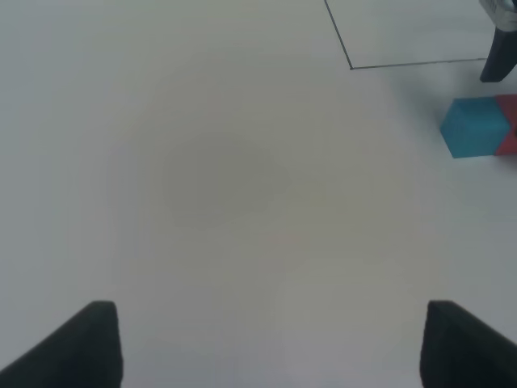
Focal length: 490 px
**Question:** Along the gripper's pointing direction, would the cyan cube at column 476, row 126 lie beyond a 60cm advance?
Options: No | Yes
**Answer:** No

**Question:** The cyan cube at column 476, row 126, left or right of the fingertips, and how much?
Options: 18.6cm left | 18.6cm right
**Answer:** 18.6cm right

